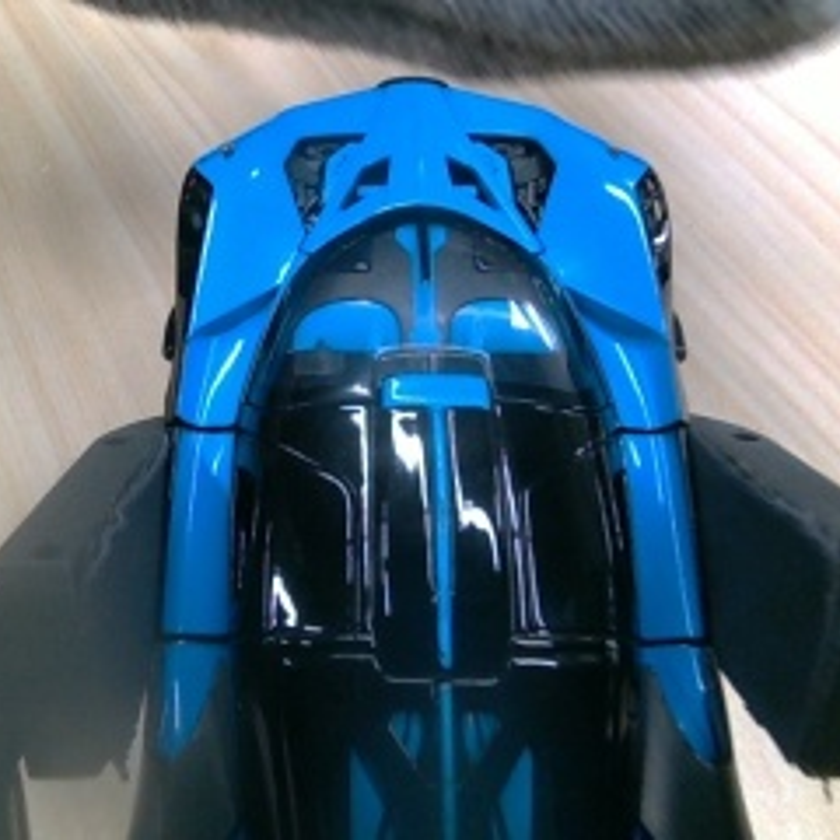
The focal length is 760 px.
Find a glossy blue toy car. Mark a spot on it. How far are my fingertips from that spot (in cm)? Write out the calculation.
Where the fingertips would meet: at (412, 463), depth ≈ 11.2 cm
Glossy blue toy car: at (439, 677), depth ≈ 7.3 cm
Forward = object depth − fingertip depth = 7.3 − 11.2 = -3.9 cm
Right of the fingertips ≈ 0.0 cm
Down from the fingertips ≈ 1.8 cm
Total distance = √(forward² + right² + down²) = √((-3.9)² + 0.0² + 1.8²) = 4.3 cm
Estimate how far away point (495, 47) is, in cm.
23.8
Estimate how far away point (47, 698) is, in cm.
6.1
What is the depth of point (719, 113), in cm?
22.0
